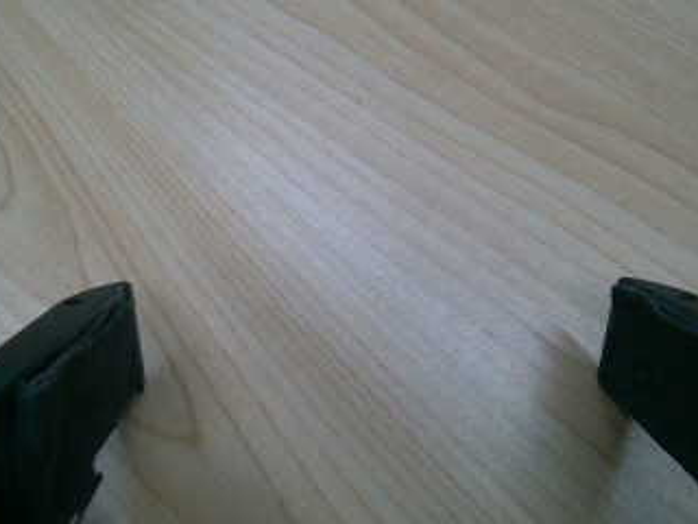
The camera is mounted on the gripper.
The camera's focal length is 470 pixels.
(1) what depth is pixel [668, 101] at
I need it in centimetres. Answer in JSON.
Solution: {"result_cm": 14.0}
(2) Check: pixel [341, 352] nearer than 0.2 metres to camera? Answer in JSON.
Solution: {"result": true}
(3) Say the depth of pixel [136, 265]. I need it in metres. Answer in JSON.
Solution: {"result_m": 0.107}
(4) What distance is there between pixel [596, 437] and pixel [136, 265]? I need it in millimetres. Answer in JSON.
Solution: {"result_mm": 105}
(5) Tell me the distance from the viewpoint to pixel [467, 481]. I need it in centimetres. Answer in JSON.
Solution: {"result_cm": 9.2}
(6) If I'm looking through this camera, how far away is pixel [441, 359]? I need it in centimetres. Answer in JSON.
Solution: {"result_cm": 10.2}
